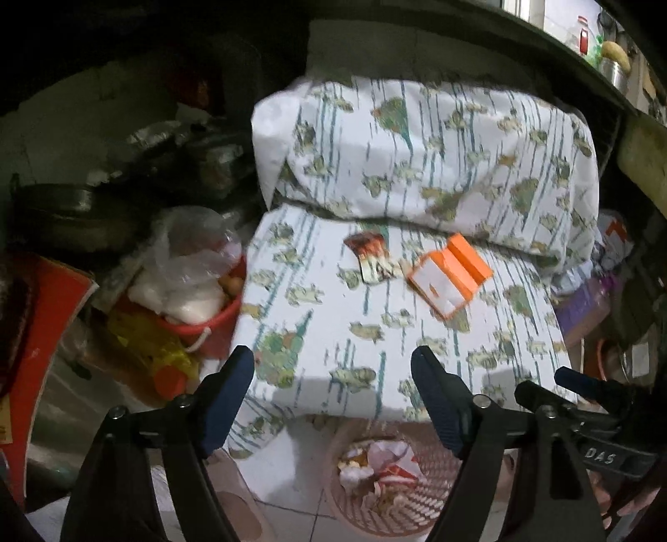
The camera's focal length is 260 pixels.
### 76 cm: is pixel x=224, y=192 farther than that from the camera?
no

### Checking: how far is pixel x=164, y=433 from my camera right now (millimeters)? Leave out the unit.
55

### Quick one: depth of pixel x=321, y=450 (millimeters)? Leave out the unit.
479

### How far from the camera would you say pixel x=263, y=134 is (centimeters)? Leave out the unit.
34.8

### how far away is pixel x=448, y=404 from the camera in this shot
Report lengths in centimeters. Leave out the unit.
7.3

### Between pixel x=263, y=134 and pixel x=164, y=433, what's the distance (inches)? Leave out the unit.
16.1

